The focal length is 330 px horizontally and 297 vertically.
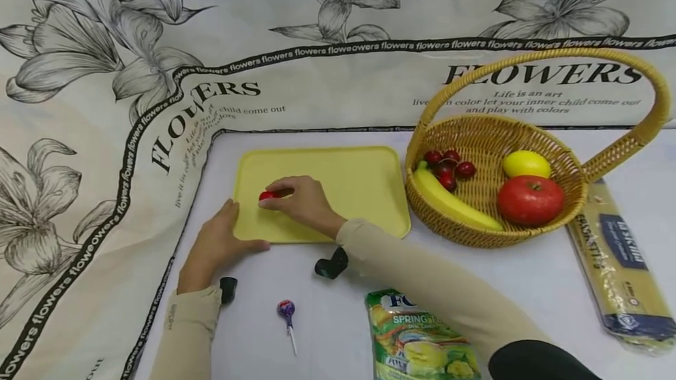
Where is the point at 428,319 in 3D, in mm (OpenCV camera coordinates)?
(118, 191, 447)

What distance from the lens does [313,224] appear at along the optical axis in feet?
1.517

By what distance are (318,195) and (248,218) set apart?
16.2 cm

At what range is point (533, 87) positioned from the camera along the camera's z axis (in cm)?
61.0

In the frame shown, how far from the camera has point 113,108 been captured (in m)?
0.384

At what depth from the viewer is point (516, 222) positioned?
524mm

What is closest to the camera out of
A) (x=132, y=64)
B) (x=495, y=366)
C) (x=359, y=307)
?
(x=495, y=366)

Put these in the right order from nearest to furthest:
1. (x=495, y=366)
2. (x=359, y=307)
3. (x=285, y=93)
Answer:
1. (x=495, y=366)
2. (x=359, y=307)
3. (x=285, y=93)

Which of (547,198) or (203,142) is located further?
(203,142)

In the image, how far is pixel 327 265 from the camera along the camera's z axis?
466mm

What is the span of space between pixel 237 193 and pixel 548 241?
51.7 centimetres

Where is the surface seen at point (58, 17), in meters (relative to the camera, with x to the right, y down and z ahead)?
(-0.259, -0.178, 0.284)

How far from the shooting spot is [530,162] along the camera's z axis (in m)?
0.571

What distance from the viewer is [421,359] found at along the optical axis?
42.1 cm

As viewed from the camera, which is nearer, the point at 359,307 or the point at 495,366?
the point at 495,366

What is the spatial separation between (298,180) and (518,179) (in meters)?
0.332

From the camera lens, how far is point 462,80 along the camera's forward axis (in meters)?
0.392

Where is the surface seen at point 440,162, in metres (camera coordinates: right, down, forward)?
(0.176, -0.052, 0.594)

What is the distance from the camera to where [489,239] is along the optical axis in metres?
0.489

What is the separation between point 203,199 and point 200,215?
39mm

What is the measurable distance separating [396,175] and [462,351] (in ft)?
1.043

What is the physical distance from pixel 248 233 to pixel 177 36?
346 millimetres
